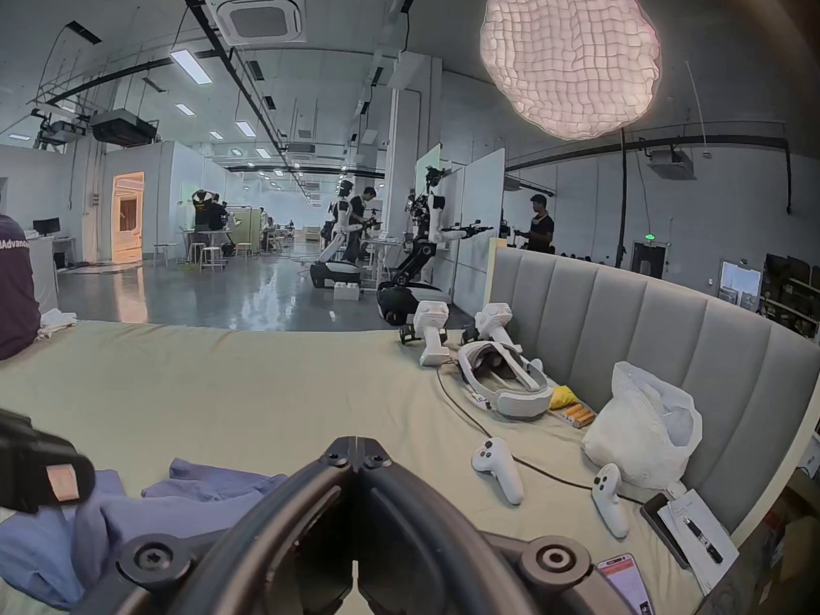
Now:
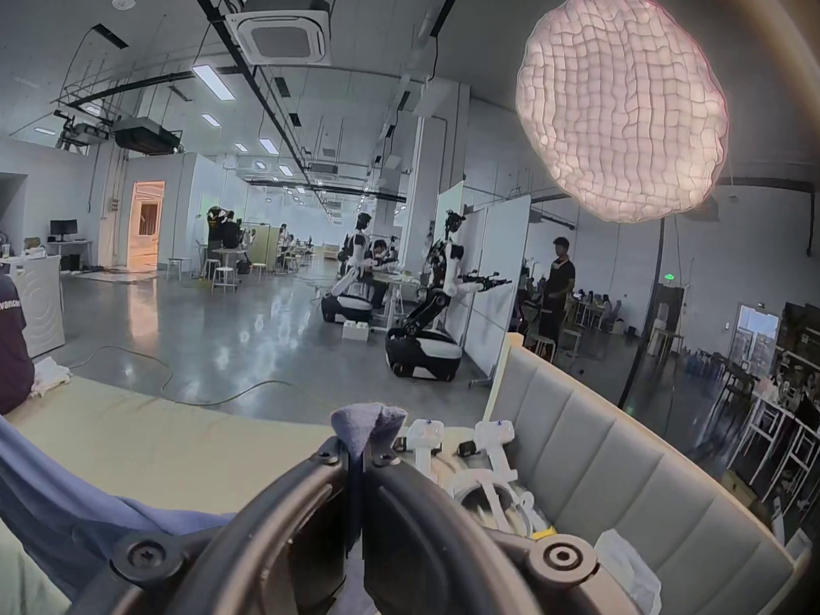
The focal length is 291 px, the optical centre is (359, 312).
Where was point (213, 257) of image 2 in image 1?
[199, 239]
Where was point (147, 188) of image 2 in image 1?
[126, 181]
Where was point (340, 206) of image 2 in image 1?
[318, 188]
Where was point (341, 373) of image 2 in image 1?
[336, 327]
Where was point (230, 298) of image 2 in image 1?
[218, 276]
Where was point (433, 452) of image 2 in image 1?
[440, 338]
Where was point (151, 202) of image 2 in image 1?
[130, 197]
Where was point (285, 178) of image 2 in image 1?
[262, 162]
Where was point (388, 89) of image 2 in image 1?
[361, 67]
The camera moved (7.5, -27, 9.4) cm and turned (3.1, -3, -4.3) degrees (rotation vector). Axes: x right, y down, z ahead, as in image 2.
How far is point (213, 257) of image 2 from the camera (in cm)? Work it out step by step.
Match in image 1: (199, 239)
Lens distortion: too large to triangulate
Estimated depth ≈ 563.1 cm
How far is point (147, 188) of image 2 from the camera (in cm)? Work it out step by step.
Match in image 1: (126, 181)
Lens distortion: too large to triangulate
Estimated depth ≈ 551.7 cm
